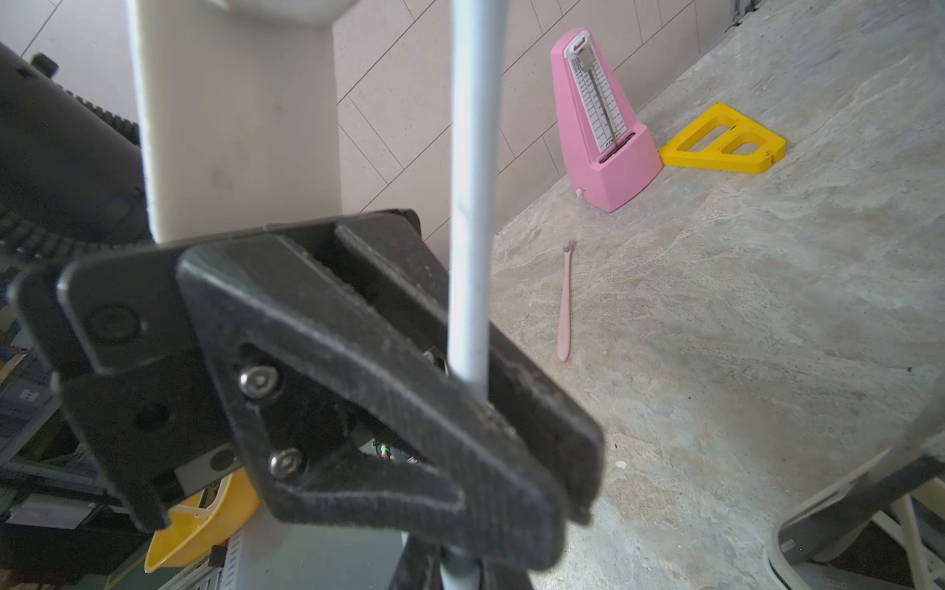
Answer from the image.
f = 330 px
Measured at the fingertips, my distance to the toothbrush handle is 413 millimetres.
